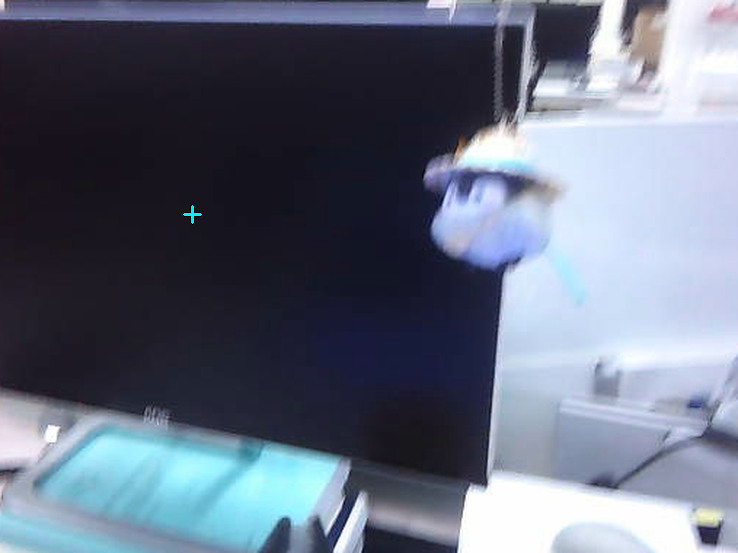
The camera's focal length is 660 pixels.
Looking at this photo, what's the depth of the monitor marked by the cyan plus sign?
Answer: I'd say 45.3 cm.
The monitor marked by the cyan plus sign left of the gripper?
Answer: Yes.
